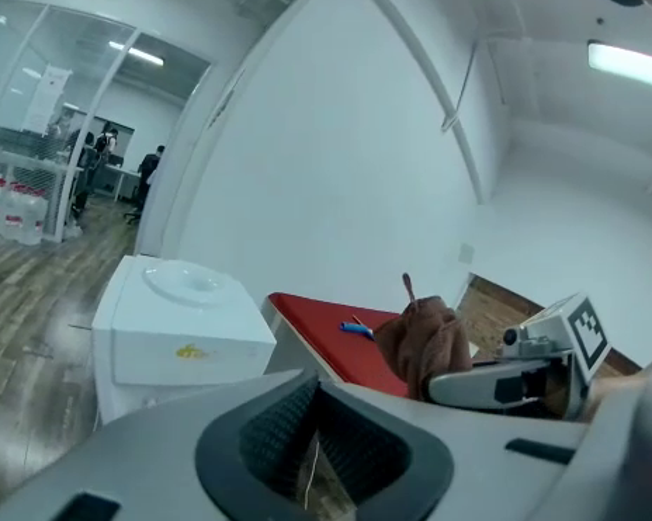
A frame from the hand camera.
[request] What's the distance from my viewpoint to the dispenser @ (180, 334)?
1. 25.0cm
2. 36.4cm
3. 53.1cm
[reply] 1
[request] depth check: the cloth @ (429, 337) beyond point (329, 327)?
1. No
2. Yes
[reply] 1
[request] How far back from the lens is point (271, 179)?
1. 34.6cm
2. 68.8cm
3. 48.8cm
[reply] 2
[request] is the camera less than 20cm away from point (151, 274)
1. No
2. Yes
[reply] 1
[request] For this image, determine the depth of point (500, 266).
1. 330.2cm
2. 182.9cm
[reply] 2
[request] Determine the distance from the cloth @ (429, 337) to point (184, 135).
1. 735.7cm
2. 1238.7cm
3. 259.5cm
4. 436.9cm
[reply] 3
